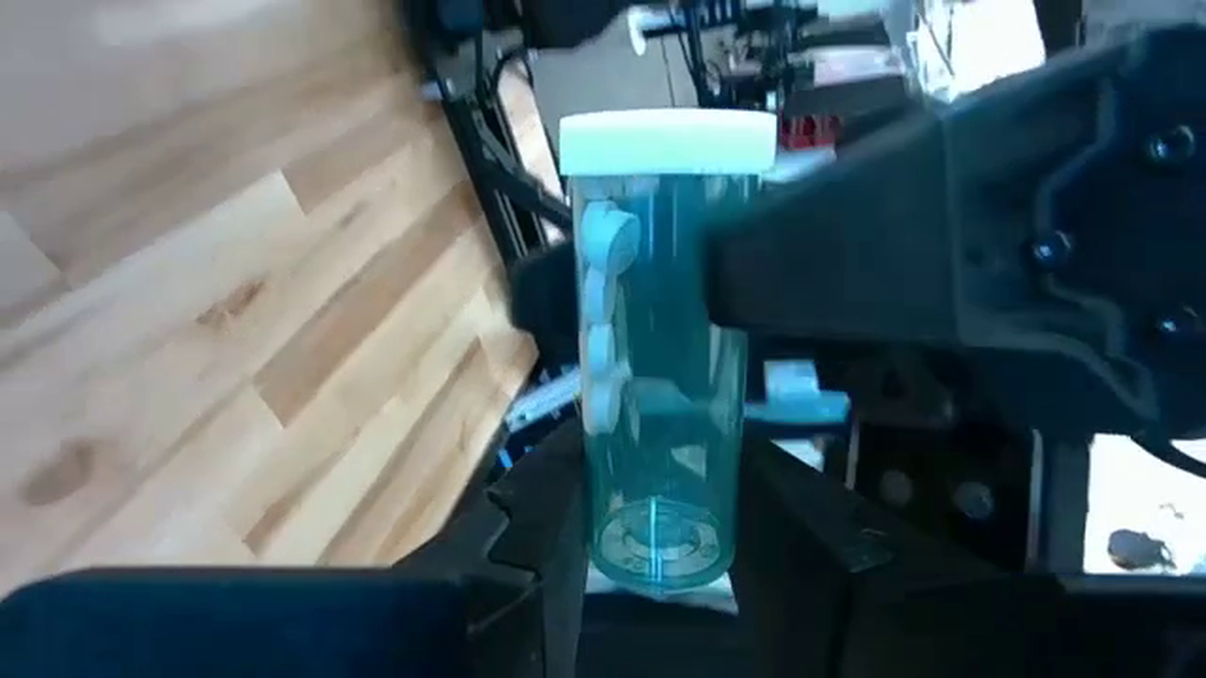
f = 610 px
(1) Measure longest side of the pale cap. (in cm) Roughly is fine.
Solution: 3 cm
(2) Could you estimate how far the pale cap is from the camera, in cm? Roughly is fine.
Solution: 8 cm
